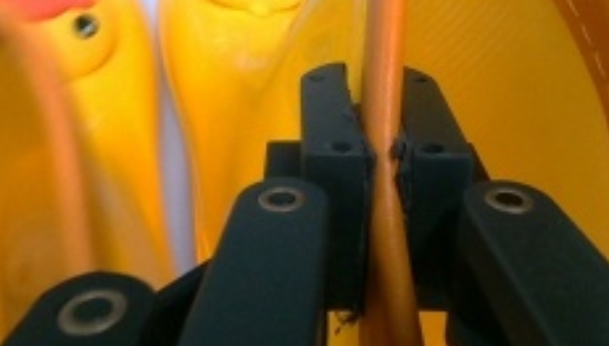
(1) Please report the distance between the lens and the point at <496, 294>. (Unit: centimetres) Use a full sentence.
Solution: Relative to the camera, the point at <496, 294> sits at a depth of 6.7 centimetres.
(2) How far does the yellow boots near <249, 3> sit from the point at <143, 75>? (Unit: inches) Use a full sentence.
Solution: The vector from the point at <143, 75> to the yellow boots near <249, 3> has a length of 2.2 inches.
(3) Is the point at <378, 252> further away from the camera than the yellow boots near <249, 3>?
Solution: no
